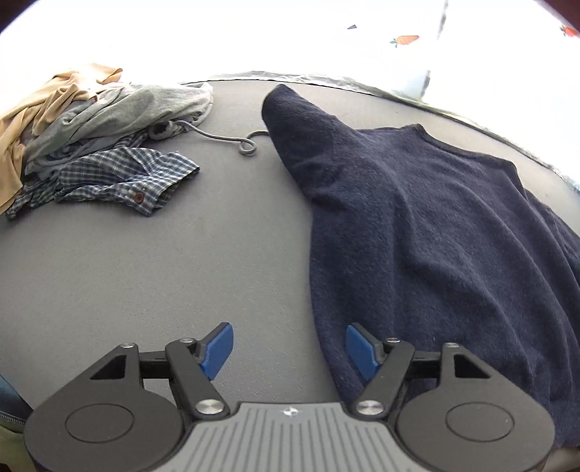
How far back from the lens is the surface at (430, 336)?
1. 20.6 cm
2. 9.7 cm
1. 20.6 cm
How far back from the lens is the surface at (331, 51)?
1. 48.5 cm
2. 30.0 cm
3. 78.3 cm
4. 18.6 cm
1. 48.5 cm
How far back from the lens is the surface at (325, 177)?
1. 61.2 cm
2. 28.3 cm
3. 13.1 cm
2. 28.3 cm
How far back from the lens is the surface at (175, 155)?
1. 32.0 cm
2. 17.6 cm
1. 32.0 cm
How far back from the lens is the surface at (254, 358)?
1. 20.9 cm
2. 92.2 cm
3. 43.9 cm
1. 20.9 cm
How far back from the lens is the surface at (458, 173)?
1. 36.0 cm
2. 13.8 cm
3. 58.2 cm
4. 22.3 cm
1. 36.0 cm
